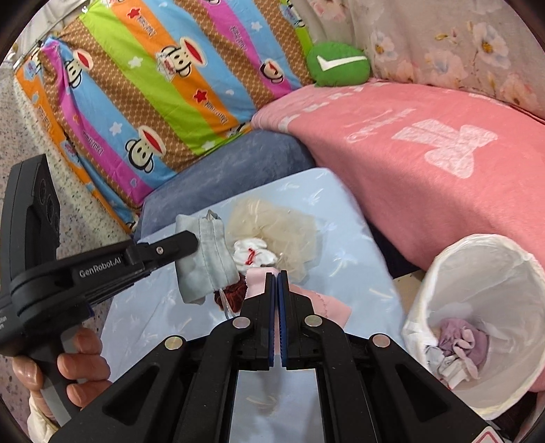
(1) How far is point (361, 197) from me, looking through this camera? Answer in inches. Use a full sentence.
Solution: In camera coordinates, point (361, 197) has a depth of 21.6 in.
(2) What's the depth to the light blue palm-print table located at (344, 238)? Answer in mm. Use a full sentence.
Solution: From the lens, the light blue palm-print table located at (344, 238) is about 338 mm away.
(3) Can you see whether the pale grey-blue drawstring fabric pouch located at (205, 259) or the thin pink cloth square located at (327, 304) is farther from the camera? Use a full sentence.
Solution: In this photo, of the pale grey-blue drawstring fabric pouch located at (205, 259) and the thin pink cloth square located at (327, 304), the more distant one is the pale grey-blue drawstring fabric pouch.
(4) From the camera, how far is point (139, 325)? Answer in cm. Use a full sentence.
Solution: Measured from the camera, point (139, 325) is 36.4 cm away.
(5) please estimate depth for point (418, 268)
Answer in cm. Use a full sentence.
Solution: Point (418, 268) sits 46.1 cm from the camera.
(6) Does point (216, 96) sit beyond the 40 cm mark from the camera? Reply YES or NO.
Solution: YES
